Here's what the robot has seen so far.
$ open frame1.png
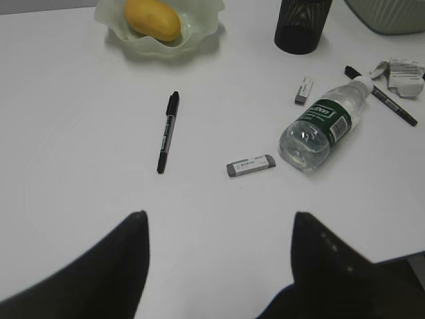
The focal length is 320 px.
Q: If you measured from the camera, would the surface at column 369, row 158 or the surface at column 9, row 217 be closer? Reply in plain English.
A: That would be the surface at column 9, row 217.
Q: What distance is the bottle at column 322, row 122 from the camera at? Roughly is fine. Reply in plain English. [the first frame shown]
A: Somewhere near 38 centimetres.
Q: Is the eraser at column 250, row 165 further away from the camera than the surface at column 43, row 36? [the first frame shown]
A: No
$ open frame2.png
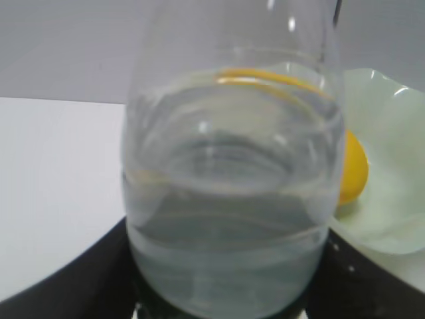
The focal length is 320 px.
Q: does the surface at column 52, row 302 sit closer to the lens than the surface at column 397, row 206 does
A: Yes
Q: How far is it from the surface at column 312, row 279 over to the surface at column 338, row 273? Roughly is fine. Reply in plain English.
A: Around 2 centimetres, point to point.
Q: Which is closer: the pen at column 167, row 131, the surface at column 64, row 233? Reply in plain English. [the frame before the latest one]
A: Pretty sure it's the surface at column 64, row 233.
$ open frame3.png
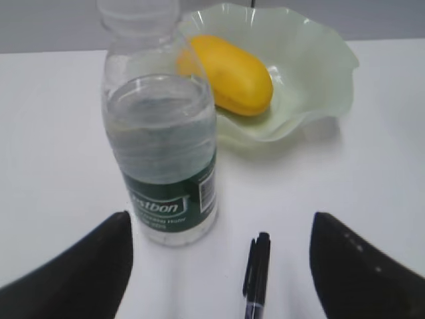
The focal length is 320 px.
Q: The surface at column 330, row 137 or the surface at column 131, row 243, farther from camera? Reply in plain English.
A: The surface at column 330, row 137 is further.
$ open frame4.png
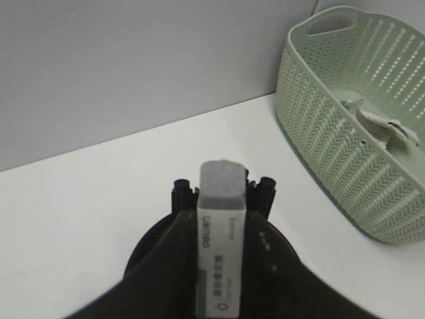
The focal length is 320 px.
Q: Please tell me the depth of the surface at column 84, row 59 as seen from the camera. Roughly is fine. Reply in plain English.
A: 32 centimetres or so.
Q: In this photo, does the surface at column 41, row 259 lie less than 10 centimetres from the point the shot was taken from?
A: No
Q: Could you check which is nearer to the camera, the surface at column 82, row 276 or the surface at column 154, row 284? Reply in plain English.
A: The surface at column 154, row 284 is nearer.
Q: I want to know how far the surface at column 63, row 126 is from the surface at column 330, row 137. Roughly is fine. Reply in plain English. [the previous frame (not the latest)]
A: Somewhere around 24 centimetres.
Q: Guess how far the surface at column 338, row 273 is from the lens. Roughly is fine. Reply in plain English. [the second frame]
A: The surface at column 338, row 273 sits about 8 centimetres away.
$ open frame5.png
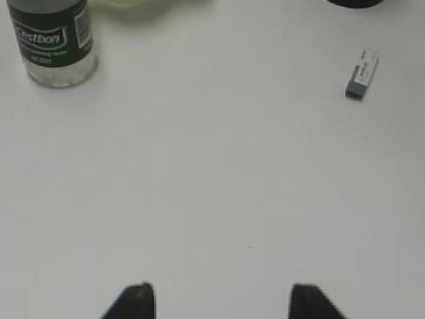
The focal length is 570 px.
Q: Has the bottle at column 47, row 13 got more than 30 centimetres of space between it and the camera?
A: Yes
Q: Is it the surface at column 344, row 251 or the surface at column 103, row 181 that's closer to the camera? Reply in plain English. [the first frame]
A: The surface at column 344, row 251 is nearer the lens.
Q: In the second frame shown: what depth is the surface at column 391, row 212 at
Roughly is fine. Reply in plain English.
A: Estimated at 25 centimetres.
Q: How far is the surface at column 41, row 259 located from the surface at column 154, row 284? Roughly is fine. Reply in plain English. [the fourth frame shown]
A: About 28 centimetres apart.
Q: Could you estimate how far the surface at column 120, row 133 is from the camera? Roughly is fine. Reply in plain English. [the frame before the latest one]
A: Estimated at 42 centimetres.
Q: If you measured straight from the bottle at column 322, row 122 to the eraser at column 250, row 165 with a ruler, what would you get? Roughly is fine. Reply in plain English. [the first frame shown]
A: Around 10 centimetres.
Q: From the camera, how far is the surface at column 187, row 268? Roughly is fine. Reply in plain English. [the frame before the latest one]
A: 9 centimetres, roughly.
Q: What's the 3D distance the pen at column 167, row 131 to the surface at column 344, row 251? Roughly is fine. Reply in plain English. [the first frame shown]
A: Close to 37 centimetres.
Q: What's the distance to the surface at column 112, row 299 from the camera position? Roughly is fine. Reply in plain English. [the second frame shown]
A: Close to 9 centimetres.
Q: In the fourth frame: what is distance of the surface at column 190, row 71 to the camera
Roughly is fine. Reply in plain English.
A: I'd say 39 centimetres.
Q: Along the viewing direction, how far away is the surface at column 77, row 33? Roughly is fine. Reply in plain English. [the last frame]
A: The surface at column 77, row 33 sits about 45 centimetres away.
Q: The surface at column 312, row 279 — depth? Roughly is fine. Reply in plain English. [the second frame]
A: It's 10 centimetres away.
